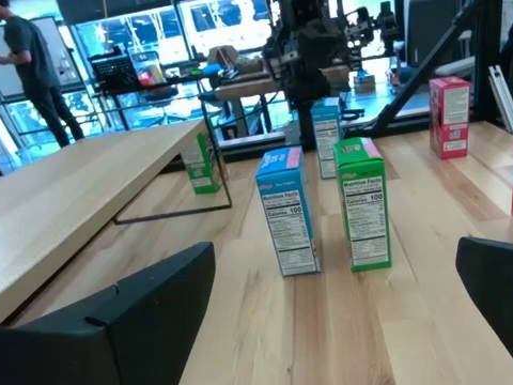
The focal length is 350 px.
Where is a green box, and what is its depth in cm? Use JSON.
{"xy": [359, 164], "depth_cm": 32.5}
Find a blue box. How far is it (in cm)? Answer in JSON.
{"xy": [281, 172], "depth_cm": 33.8}
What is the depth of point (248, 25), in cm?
373.7
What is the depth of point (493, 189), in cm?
48.6
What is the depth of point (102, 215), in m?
0.26
